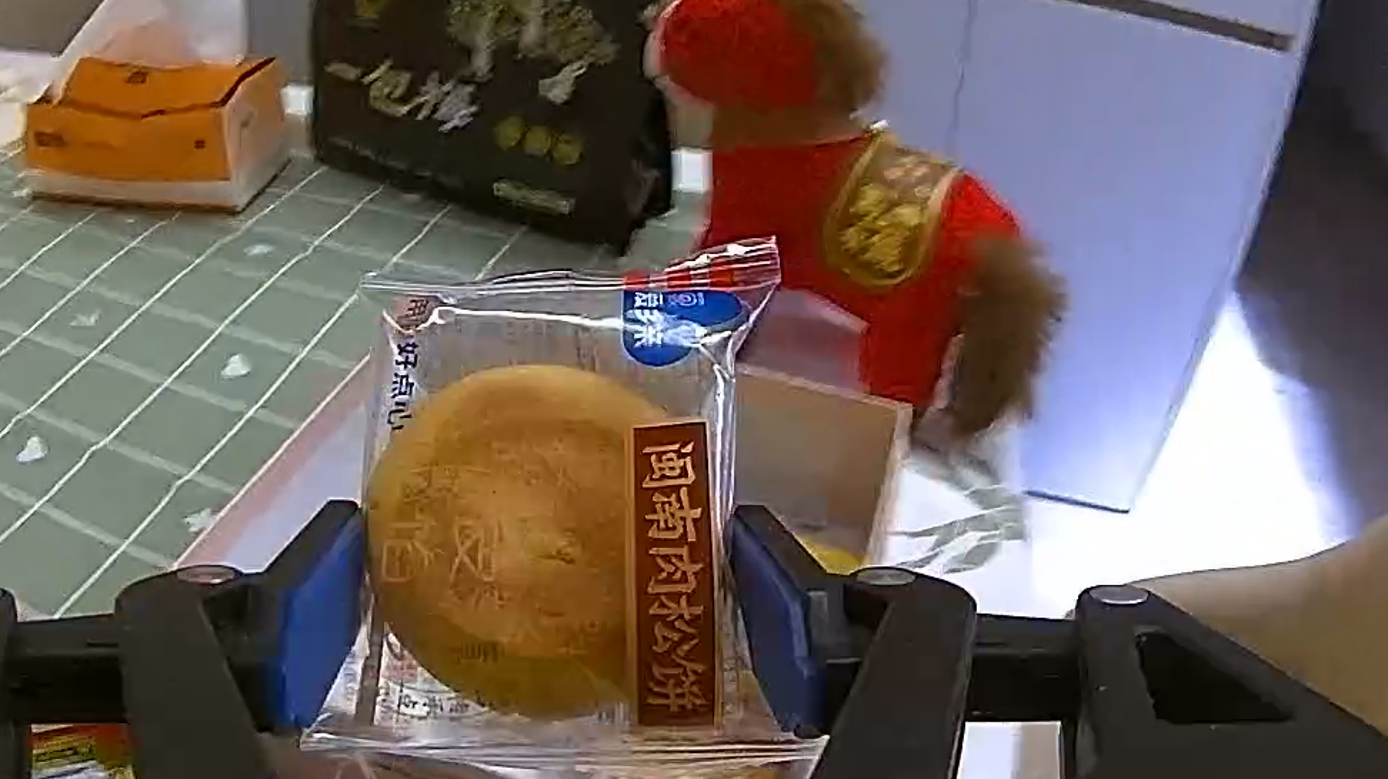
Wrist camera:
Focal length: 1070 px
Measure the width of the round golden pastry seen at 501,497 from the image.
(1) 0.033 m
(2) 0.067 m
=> 1
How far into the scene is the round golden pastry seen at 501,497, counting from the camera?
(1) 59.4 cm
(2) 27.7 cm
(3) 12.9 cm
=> 3
